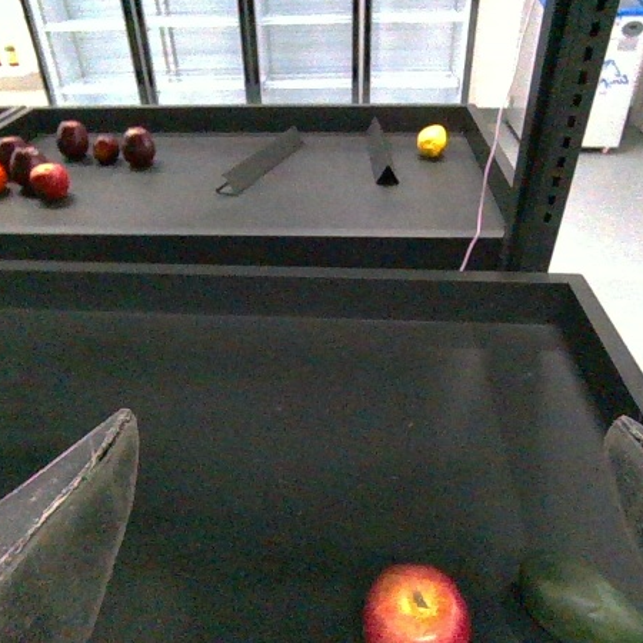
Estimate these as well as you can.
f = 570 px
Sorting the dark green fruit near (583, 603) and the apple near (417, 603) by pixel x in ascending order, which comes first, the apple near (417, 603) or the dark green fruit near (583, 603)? The apple.
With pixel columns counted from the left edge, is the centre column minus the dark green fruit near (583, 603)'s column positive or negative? Negative.
